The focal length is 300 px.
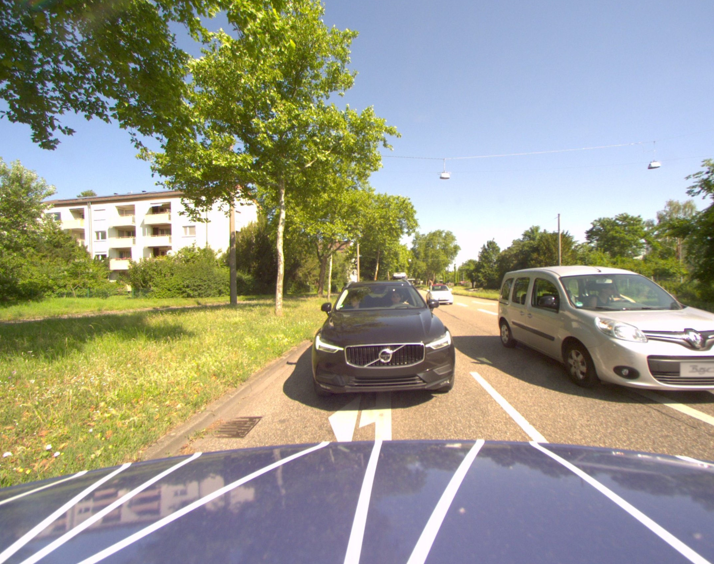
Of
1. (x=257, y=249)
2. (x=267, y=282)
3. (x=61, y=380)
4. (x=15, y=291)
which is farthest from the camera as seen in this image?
(x=267, y=282)

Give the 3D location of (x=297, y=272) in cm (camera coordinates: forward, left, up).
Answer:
(4550, 852, 136)

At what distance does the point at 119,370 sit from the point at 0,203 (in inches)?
691

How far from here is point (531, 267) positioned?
45.4 meters

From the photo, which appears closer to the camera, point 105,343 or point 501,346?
point 501,346

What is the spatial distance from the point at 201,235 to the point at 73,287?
43.1 ft

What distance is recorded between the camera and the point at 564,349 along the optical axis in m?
4.19

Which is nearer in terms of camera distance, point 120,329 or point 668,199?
point 120,329

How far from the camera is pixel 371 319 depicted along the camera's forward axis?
4853mm

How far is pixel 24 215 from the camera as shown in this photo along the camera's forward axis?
55.2ft

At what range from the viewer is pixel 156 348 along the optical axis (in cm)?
718

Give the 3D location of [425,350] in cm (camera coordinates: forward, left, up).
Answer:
(355, -84, -83)

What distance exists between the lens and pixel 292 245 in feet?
90.8

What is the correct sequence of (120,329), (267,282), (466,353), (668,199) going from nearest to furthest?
(466,353), (120,329), (267,282), (668,199)

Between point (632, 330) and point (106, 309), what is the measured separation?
23.9 m

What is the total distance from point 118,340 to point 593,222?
206 ft

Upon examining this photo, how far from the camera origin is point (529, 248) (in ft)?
159

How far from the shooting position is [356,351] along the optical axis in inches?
140

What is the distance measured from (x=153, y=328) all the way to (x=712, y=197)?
29.4 meters

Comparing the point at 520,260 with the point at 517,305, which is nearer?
the point at 517,305

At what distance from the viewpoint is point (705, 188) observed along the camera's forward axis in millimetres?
15649

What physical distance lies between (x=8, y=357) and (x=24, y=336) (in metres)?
4.40

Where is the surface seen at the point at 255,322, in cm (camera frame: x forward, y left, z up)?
(1136, 366, -151)
